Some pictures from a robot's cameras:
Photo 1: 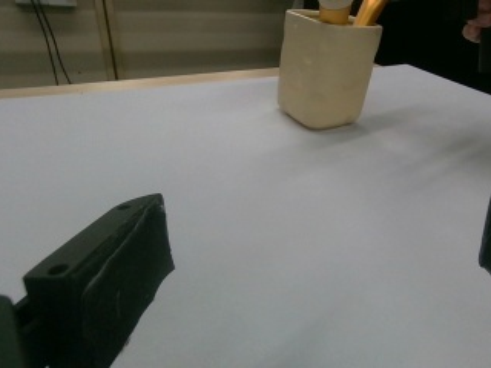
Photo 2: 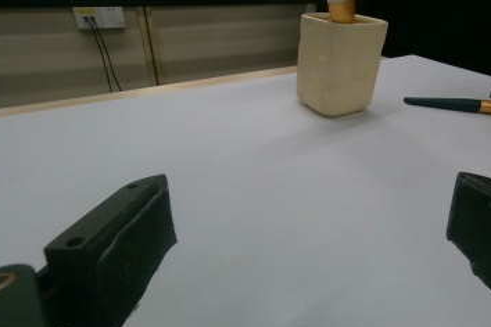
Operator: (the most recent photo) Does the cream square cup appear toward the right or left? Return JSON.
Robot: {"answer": "right"}
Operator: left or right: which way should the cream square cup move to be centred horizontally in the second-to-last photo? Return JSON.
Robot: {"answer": "left"}
